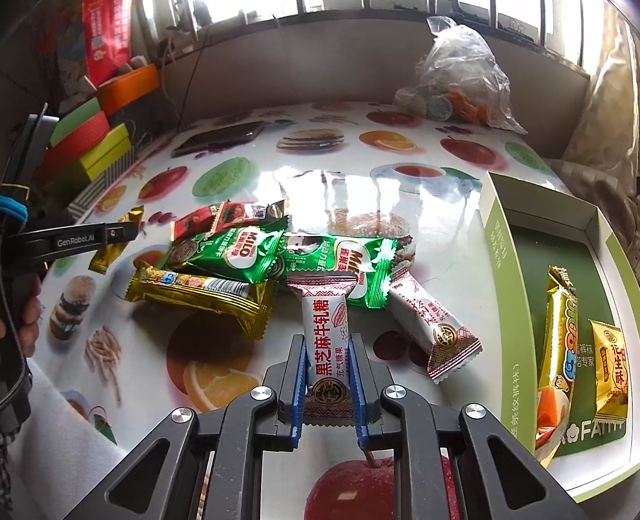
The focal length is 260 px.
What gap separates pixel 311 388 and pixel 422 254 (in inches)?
5.01

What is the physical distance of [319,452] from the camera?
104 millimetres

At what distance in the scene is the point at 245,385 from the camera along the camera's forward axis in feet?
0.428

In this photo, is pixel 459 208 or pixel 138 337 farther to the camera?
pixel 459 208

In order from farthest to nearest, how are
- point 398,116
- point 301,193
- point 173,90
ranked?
1. point 173,90
2. point 398,116
3. point 301,193

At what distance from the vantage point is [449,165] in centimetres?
26.5

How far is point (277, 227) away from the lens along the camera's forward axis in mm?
178

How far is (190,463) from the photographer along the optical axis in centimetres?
4.8

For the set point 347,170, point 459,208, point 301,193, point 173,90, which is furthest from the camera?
point 173,90

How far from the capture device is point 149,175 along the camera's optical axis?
14.09 inches

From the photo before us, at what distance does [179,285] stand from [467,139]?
1.330 feet

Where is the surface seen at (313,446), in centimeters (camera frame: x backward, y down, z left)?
(-10.6, 9.2, 0.4)

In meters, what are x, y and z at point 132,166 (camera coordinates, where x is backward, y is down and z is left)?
(-0.421, -0.202, 0.391)

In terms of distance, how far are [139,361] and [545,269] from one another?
0.315 m

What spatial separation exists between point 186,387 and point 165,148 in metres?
0.501

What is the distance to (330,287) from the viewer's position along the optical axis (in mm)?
119

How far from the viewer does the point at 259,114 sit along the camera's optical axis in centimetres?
47.8

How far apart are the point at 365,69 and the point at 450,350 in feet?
1.831

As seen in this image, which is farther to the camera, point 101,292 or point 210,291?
point 101,292

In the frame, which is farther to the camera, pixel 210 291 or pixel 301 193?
pixel 301 193

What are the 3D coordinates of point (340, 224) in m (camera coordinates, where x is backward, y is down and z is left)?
(-0.210, -0.029, -0.016)

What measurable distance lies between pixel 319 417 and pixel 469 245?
16.5 centimetres

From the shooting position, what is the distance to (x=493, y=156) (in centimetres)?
28.3
